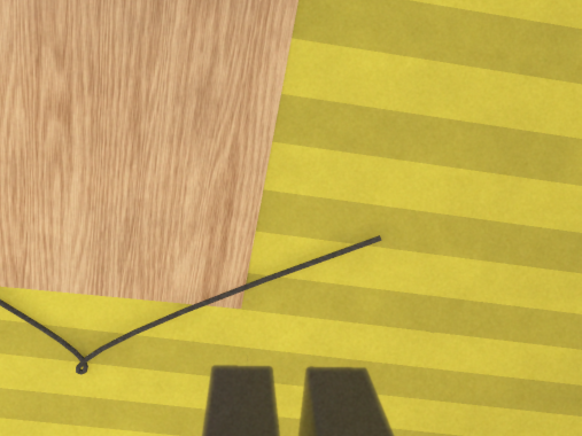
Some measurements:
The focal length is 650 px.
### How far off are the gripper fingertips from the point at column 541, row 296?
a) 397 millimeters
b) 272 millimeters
a)

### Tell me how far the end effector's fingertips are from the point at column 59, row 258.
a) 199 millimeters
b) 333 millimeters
b)

